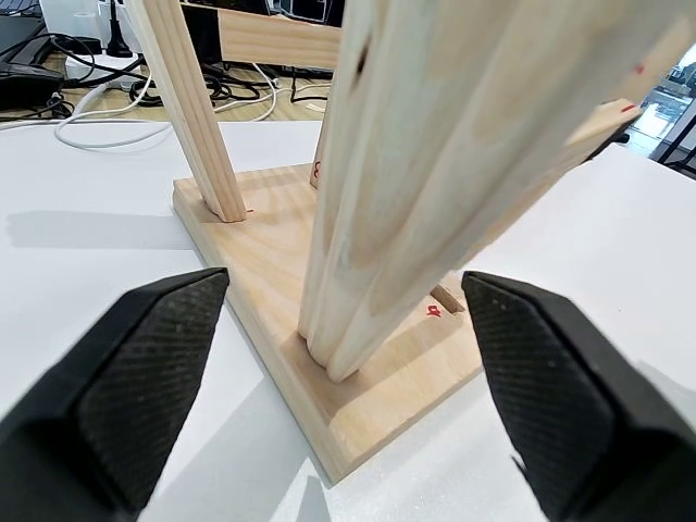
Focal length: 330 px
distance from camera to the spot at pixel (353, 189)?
0.083 metres

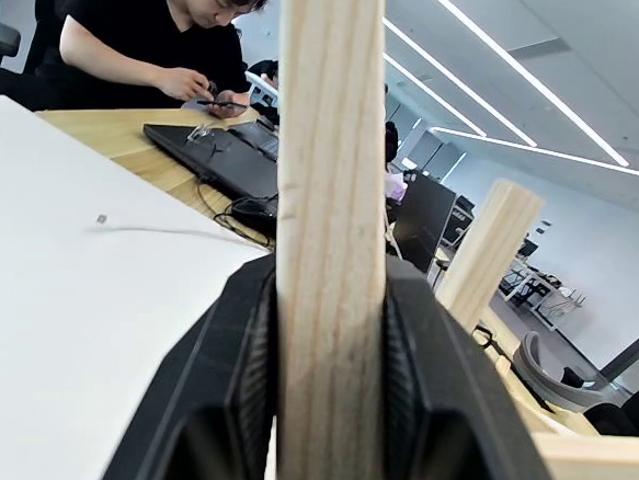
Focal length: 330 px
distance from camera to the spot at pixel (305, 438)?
0.067 metres

